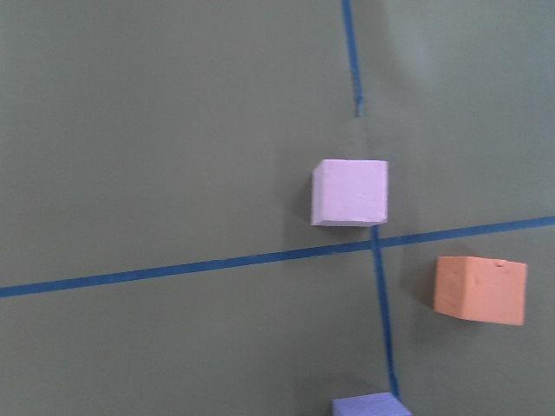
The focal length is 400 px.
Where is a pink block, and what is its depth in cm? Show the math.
Position in the image: (349, 188)
Endpoints: (349, 225), (350, 160)
Size in pixels = √((350 − 349)² + (225 − 160)²) = 65 px
True size ≈ 5.8 cm
Distance from the camera = focal length × true size / size in pixels = 400 × 5.8 / 65 = 35.7 cm
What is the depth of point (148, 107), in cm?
41.0
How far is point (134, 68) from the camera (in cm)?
41.1
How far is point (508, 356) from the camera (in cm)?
42.7
